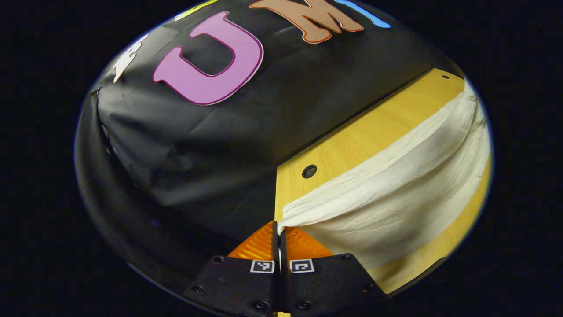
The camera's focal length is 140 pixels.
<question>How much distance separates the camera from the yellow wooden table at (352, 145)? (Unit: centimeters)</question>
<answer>39.3 centimeters</answer>
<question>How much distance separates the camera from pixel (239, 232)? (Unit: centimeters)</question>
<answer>67.3 centimeters</answer>
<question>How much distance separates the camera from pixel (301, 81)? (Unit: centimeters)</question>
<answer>37.3 centimeters</answer>
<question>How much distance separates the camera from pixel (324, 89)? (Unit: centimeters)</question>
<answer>39.7 centimeters</answer>
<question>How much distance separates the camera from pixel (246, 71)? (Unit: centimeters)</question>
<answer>32.3 centimeters</answer>
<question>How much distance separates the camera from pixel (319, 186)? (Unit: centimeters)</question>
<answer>35.4 centimeters</answer>
